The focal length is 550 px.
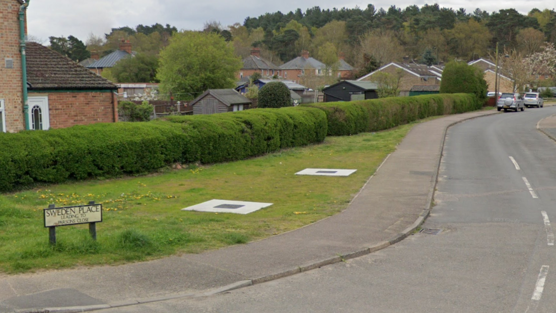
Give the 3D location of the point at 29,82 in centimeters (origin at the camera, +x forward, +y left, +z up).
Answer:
(2028, 922, 275)

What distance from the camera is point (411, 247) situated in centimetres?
969

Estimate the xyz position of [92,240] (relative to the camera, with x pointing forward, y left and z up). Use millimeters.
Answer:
(8680, 2952, -1330)

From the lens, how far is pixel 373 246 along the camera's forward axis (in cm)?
944

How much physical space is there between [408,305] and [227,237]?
3788 millimetres

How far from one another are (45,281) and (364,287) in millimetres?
4319

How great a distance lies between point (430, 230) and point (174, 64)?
51.3 m

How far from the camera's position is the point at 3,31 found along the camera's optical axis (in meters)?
18.6

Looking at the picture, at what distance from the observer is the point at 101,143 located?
15.8 m

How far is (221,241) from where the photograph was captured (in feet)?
31.1

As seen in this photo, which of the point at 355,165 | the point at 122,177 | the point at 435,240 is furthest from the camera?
the point at 355,165

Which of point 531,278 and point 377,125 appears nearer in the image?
point 531,278

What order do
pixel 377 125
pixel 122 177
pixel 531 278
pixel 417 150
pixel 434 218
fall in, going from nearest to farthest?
pixel 531 278 < pixel 434 218 < pixel 122 177 < pixel 417 150 < pixel 377 125

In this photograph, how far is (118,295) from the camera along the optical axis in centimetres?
693

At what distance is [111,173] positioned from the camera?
16203 mm

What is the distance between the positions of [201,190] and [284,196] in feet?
7.59

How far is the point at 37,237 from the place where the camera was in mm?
9141

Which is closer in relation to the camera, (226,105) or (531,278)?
(531,278)

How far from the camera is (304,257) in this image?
8.66m

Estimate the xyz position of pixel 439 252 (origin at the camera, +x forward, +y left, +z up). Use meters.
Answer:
(9.34, -2.77, -1.64)

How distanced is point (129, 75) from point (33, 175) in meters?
62.7

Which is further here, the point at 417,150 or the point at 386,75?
the point at 386,75

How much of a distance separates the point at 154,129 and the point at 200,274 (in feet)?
35.1
